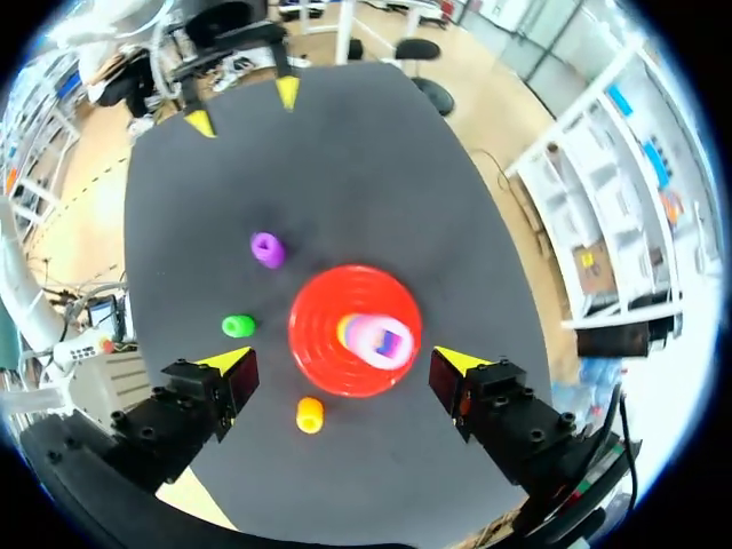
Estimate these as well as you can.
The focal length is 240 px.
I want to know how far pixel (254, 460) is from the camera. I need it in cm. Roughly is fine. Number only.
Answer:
25
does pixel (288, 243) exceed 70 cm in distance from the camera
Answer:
no
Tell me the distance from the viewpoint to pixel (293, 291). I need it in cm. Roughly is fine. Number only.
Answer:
31
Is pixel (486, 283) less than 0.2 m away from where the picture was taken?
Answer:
no
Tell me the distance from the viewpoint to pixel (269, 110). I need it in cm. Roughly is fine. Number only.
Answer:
38
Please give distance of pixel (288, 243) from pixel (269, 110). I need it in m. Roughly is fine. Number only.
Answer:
0.28
